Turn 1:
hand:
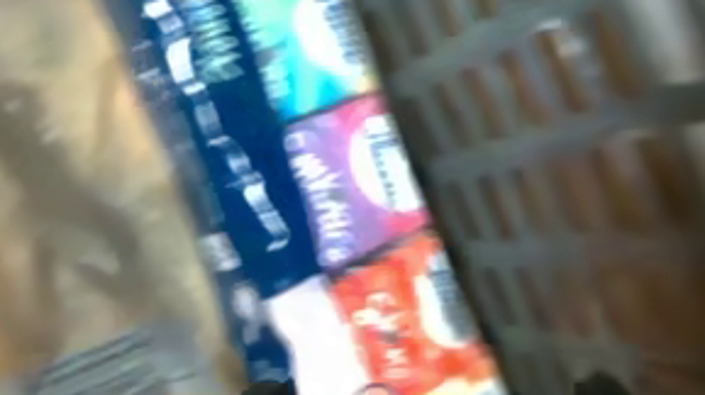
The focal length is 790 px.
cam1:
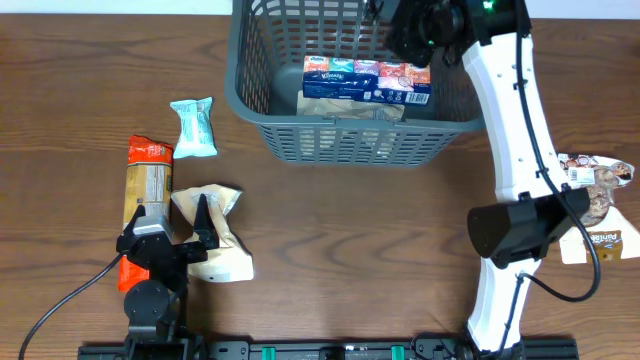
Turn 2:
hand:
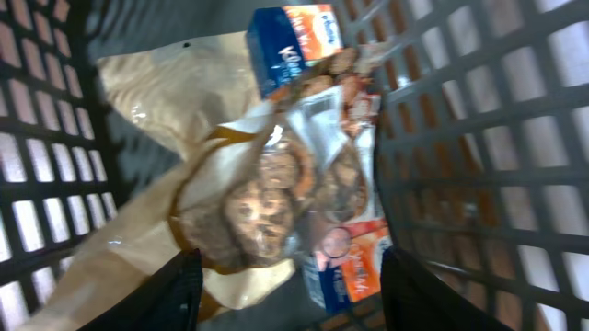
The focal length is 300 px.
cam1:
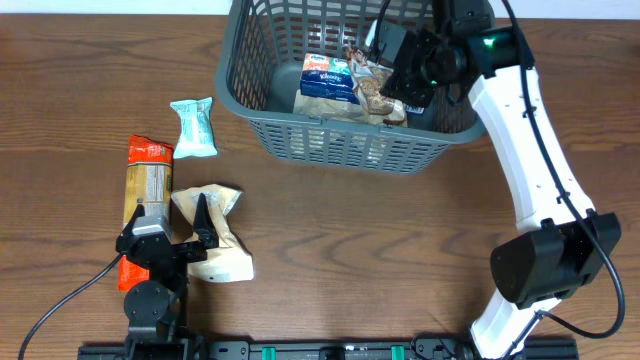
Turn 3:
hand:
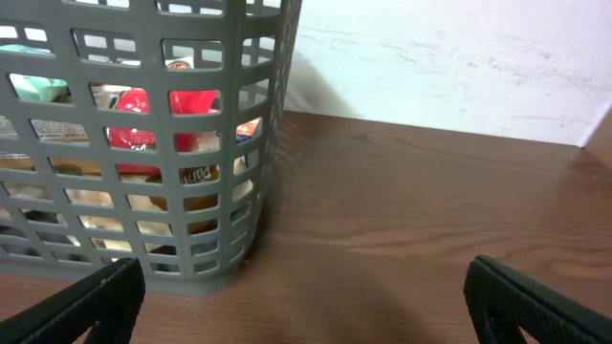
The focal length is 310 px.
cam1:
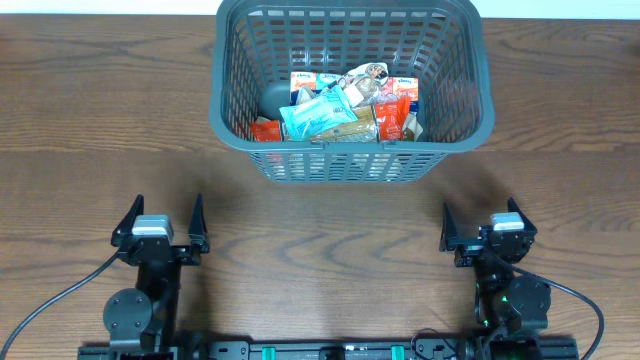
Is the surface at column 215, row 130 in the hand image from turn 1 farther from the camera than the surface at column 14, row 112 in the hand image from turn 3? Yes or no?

Yes

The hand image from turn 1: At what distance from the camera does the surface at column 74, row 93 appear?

About 29.5 centimeters

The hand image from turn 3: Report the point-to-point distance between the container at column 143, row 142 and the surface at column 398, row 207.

About 31.7 centimeters

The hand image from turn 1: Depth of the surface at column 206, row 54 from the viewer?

About 26.1 centimeters

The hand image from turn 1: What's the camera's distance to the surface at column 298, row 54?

About 26.9 centimeters

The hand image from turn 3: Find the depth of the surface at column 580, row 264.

About 34.5 centimeters

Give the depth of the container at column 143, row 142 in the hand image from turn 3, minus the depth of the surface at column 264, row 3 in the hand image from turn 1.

-10.2 centimeters

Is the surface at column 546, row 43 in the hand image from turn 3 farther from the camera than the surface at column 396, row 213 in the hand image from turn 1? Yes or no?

Yes

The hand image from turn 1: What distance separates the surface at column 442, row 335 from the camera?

About 27.9 centimeters

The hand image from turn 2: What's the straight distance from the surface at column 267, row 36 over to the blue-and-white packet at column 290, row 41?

About 2.0 centimeters

